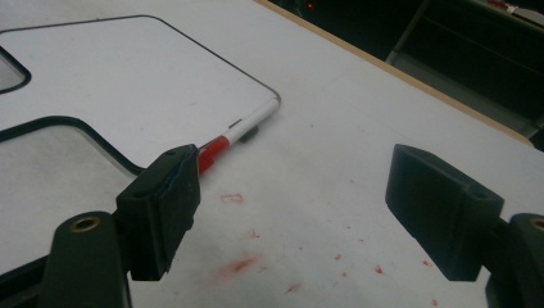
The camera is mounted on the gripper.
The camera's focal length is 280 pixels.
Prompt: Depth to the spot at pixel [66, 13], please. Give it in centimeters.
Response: 28.9

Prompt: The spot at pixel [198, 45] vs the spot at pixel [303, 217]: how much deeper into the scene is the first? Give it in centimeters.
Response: 12.4

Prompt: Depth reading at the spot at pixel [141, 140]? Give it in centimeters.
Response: 19.3

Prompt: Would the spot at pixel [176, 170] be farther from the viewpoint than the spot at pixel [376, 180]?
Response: no

